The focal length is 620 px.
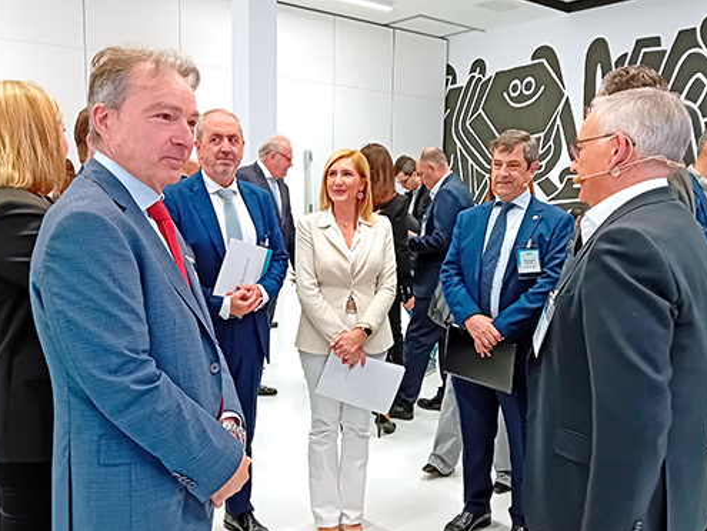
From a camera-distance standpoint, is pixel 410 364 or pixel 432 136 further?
pixel 432 136

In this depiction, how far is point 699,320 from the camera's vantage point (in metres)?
1.25

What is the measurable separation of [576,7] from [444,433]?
7009mm

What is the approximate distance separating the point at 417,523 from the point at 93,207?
2288 mm

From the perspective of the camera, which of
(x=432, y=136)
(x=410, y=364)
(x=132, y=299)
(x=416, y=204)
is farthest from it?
(x=432, y=136)

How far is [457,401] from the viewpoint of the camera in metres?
2.77

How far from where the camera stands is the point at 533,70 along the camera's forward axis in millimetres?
8904

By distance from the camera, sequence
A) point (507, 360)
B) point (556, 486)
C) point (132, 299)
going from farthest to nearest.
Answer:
point (507, 360) → point (556, 486) → point (132, 299)

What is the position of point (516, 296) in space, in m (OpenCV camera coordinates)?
(0.68, 0.13, 2.57)

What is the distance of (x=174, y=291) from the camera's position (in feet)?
4.14

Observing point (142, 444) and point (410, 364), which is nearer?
point (142, 444)

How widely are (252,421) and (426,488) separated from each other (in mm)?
1111

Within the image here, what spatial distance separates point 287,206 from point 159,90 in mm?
3729

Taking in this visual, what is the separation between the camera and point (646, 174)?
1.42 meters

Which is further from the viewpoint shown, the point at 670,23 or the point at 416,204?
the point at 670,23

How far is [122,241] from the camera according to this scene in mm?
1159

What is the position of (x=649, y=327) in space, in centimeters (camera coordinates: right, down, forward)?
(58, 12, 120)

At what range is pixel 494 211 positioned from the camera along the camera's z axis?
2674mm

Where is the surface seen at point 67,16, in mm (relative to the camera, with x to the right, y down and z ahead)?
(-3054, -2662, 6747)

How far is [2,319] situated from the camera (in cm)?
153

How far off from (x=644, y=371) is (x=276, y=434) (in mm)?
3010

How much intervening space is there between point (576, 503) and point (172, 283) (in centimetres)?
101

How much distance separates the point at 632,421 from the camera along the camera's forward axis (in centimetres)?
122
